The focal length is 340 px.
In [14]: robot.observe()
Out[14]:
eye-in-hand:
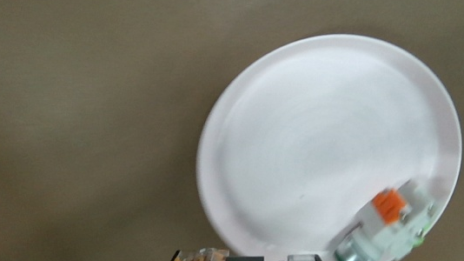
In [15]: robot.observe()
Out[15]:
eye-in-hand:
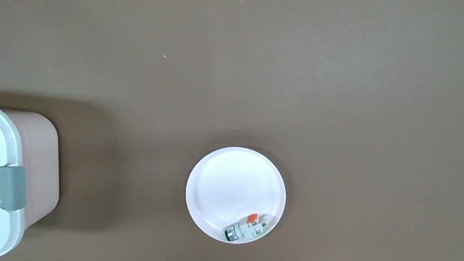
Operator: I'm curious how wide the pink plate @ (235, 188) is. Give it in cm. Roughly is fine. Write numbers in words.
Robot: nineteen centimetres
